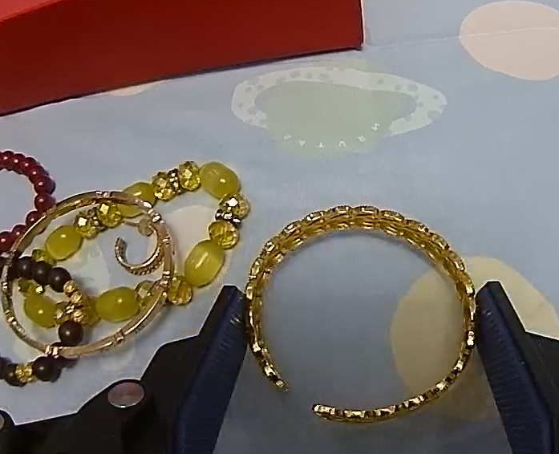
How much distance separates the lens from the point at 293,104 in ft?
0.555

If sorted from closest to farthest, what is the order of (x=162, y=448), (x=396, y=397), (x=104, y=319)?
(x=162, y=448) < (x=396, y=397) < (x=104, y=319)

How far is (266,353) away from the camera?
0.424 ft

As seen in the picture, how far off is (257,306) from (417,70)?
99 millimetres

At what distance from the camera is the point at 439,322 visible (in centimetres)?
12.6

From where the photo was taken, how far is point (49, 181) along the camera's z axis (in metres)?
0.175

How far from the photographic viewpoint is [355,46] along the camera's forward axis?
0.173 meters

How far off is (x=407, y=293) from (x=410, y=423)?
0.118ft

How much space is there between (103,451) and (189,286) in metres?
0.081

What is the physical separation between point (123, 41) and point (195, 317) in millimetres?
102

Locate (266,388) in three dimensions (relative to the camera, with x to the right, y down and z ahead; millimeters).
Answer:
(-4, 43, 129)

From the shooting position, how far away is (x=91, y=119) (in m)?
0.189

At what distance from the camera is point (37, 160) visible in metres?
0.186

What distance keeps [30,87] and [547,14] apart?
8.62 inches

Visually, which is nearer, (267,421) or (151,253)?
(267,421)

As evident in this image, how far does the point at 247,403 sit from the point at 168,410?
2.08 inches

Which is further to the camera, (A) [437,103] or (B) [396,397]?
(A) [437,103]

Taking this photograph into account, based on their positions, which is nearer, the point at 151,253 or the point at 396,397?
the point at 396,397

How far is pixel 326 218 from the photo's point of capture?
143mm

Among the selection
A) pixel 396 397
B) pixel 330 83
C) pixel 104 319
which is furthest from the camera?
pixel 330 83

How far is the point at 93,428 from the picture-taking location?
0.072m

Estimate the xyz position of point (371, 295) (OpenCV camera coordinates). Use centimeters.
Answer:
(2.5, 1.9, 13.4)

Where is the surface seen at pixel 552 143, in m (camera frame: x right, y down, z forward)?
(0.087, -0.026, 0.141)
